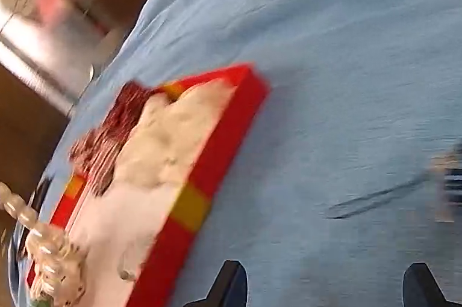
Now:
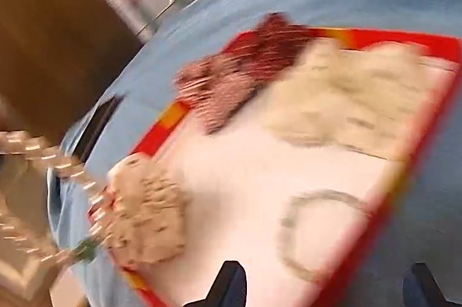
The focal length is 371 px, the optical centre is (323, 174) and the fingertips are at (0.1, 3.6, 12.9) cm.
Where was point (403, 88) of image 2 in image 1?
[199, 122]
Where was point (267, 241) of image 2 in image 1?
[123, 275]
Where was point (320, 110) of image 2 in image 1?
[141, 159]
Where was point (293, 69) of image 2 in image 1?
[135, 129]
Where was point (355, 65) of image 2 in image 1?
[167, 114]
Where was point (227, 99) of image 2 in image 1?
[101, 164]
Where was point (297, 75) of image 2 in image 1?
[136, 133]
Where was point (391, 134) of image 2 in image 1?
[186, 165]
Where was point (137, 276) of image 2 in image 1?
out of view
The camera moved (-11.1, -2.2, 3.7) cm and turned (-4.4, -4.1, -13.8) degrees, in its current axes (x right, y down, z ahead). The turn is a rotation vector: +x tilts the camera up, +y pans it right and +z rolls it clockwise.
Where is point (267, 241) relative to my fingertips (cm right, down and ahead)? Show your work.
In image 1: (123, 275)
Lens distortion: too large to triangulate
Depth ≈ 23.1 cm
Right of the camera = (x - centre x) * depth / focal length = (267 - 323) * 23.1 / 371 = -3.5 cm
Down from the camera = (y - centre y) * depth / focal length = (241 - 174) * 23.1 / 371 = 4.2 cm
From the fingertips = (right, down, depth) - fingertips = (-3.5, 4.2, 23.1) - (0.1, 3.6, 12.9) = (-3.6, 0.6, 10.2) cm
Would the fingertips close on that exact spot? no
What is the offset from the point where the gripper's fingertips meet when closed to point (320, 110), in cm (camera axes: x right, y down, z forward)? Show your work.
In image 1: (141, 159)
Lens distortion: too large to triangulate
Depth ≈ 23.8 cm
Right of the camera = (x - centre x) * depth / focal length = (320 - 323) * 23.8 / 371 = -0.2 cm
Down from the camera = (y - centre y) * depth / focal length = (110 - 174) * 23.8 / 371 = -4.1 cm
From the fingertips = (right, down, depth) - fingertips = (-0.2, -4.1, 23.8) - (0.1, 3.6, 12.9) = (-0.3, -7.7, 10.9) cm
Would the fingertips close on that exact spot? no
